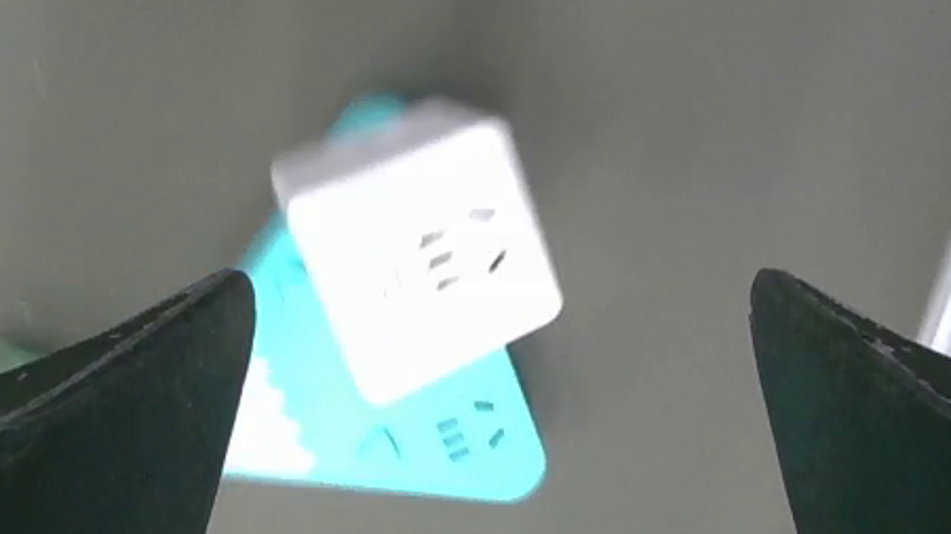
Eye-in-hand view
fingertips to the white plug:
2 inches
